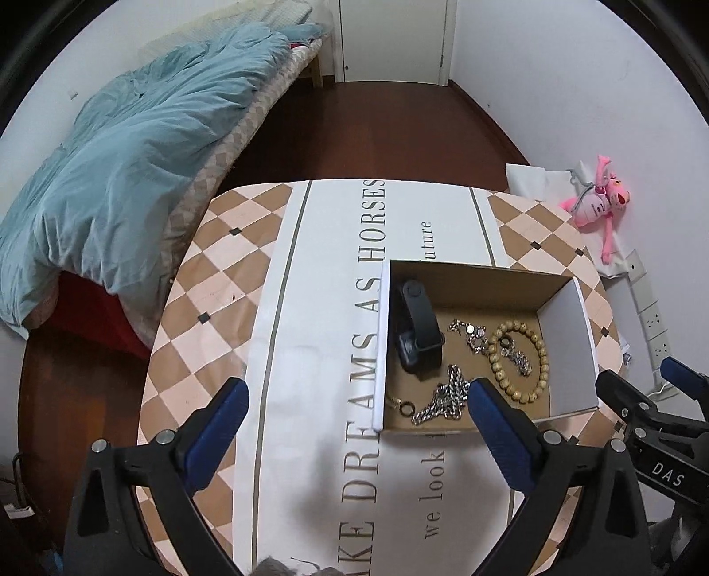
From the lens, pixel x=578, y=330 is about 7.0in away.
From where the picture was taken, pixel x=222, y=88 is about 16.0in away.
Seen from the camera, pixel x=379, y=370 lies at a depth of 6.4in.
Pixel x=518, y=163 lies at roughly 42.3in from the camera.
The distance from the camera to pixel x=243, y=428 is 8.2in.
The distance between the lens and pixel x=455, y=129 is 50.0in.
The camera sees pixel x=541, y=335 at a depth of 9.3in.
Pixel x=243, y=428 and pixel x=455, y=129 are 66.0in apart.
